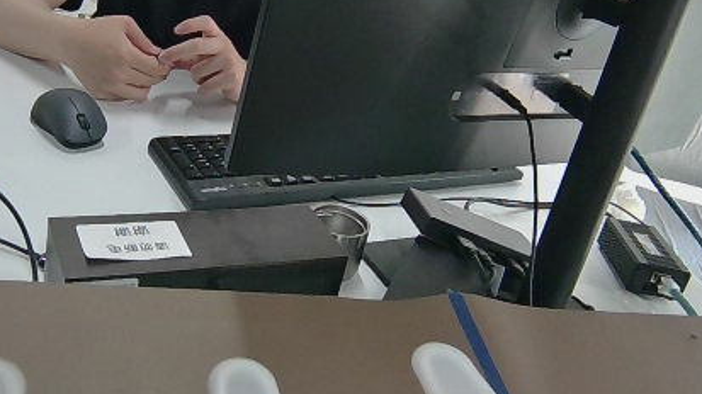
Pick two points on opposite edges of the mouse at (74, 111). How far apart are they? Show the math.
Actual span ≈ 6.6 cm
Edge pixels: (52, 139), (88, 95)
Apparent span = √((88 − 52)² + (139 − 95)²) = 57 px
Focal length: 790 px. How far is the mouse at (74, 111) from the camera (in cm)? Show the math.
Distance = focal length × actual span ÷ apparent span = 790 × 6.6 ÷ 57 = 91.5 cm
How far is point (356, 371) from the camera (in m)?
0.46
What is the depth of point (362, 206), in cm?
85.0
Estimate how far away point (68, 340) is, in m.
0.44
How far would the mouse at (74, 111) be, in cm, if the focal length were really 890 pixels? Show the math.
Distance = focal length × actual span ÷ apparent span = 890 × 6.6 ÷ 57 = 103.1 cm
